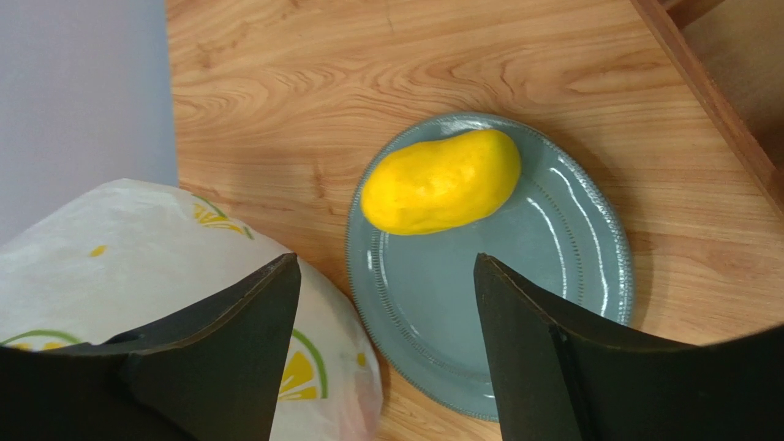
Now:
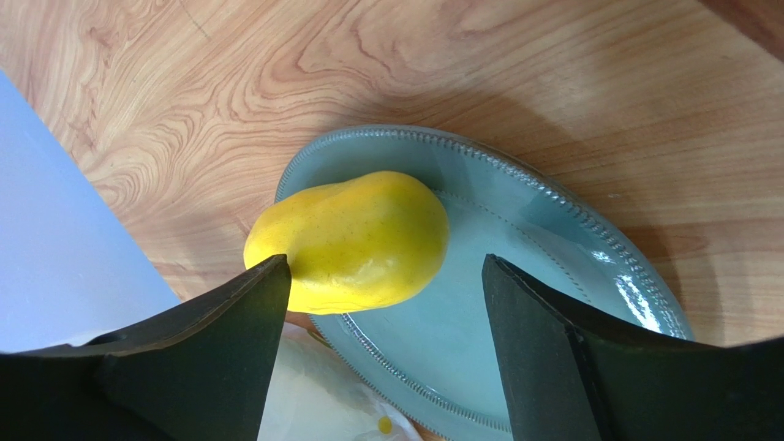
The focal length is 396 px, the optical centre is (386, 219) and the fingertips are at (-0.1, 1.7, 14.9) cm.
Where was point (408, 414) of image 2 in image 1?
[384, 353]
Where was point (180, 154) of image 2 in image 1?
[300, 98]
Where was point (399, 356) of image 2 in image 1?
[401, 295]
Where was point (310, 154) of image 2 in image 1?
[438, 122]
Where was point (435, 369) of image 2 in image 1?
[427, 312]
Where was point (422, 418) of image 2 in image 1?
[395, 359]
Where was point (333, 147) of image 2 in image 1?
[459, 121]
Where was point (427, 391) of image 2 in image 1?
[411, 333]
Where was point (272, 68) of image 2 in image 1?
[429, 66]
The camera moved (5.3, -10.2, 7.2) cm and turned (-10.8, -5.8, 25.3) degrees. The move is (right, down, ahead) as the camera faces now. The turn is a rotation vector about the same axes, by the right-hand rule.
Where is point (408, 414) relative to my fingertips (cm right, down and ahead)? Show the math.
In image 1: (384, 353)
Lens distortion: small
With the camera's turn undone = (384, 353) rotated by (10.8, 5.8, -25.3) degrees = (462, 257)
Parallax in y = 257 - 414 = -157 px
Pixels from centre = 257 - 219 = 38 px
Depth = (focal length * move down - pixels from centre * move ahead) / parallax = (396 * (-10.2) - 38 * 7.2) / (-157) = (-4039.2 - 273.6) / (-157) = -4312.8 / (-157) = 27.5 cm
Right of the camera: about 1.5 cm
Down from the camera: about 13.7 cm
From the fingertips = (right, down, depth) - fingertips = (1.5, 13.7, 27.5) - (-0.1, 1.7, 14.9) = (1.6, 12.0, 12.6) cm
Between the fingers? no
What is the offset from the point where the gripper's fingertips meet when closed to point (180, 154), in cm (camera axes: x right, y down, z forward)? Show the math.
In image 1: (300, 98)
Lens distortion: small
With the camera's turn undone = (300, 98) rotated by (10.8, 5.8, -25.3) degrees = (274, 60)
Parallax in x = 274 - 180 = 94 px
Pixels from centre = 274 - 386 = -112 px
Depth = (focal length * move right - pixels from centre * move ahead) / parallax = (396 * 5.3 - (-112) * 7.2) / 94 = (2098.8 - (-806.4)) / 94 = 2905.2 / 94 = 30.9 cm
Right of the camera = (x - centre x) * depth / focal length = (180 - 386) * 30.9 / 396 = -16.1 cm
Down from the camera = (y - centre y) * depth / focal length = (154 - 219) * 30.9 / 396 = -5.1 cm
From the fingertips = (right, down, depth) - fingertips = (-16.1, -5.1, 30.9) - (-0.1, 1.7, 14.9) = (-16.0, -6.8, 16.0) cm
Between the fingers? no
